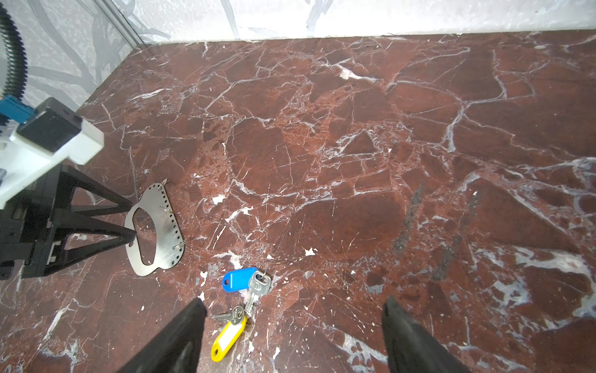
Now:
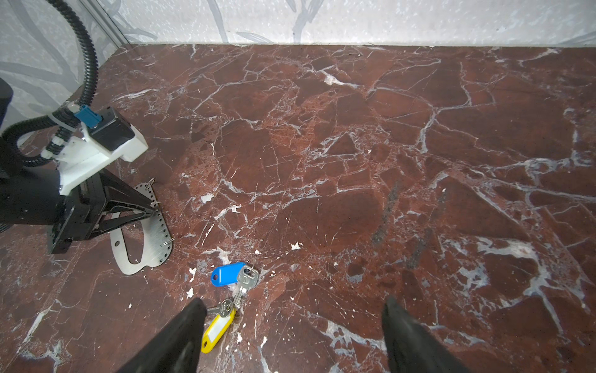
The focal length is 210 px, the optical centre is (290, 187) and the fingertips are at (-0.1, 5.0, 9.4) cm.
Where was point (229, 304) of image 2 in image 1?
[241, 311]
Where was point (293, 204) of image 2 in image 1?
[307, 207]
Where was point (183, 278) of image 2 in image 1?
[195, 282]
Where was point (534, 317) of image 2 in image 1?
[587, 342]
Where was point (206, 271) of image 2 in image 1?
[217, 275]
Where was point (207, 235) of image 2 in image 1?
[218, 237]
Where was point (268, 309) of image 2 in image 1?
[281, 318]
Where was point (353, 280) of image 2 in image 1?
[372, 291]
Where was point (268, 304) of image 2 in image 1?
[281, 312]
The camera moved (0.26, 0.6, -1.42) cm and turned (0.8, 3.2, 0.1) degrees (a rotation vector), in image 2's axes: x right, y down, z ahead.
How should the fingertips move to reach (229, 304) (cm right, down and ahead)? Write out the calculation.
In image 1: (241, 311)
Lens distortion: small
Corrected for the turn = (241, 311) rotated by (-0.8, -3.2, -0.1) degrees = (228, 317)
Disparity in y = 317 − 304 = 13 px
Pixels from centre = 317 − 187 = 130 px
Depth = (focal length × move down − pixels from centre × move ahead) ÷ disparity = (210 × 0.6 − 130 × (-1.42)) ÷ 13 = (126 − (-184.6)) ÷ 13 = 310.6 ÷ 13 = 23.9 cm
Right of the camera ≈ -6.8 cm
Down from the camera ≈ 12.4 cm
From the fingertips = (right, down, depth) − fingertips = (-6.8, 12.4, 23.9) − (-0.1, 5.0, 9.4) = (-6.7, 7.4, 14.5) cm
Is that point where the fingertips would close? no
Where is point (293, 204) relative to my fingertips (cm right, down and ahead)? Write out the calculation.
In image 1: (307, 207)
Lens distortion: small
Corrected for the turn = (307, 207) rotated by (-0.8, -3.2, -0.1) degrees = (295, 210)
Disparity in y = 210 − 204 = 6 px, too small to triangulate
Depth ≈ 29.0 cm
Right of the camera ≈ 0.5 cm
Down from the camera ≈ 2.1 cm
From the fingertips = (right, down, depth) − fingertips = (0.5, 2.1, 29.0) − (-0.1, 5.0, 9.4) = (0.6, -2.9, 19.6) cm
Is that point where the fingertips would close? no
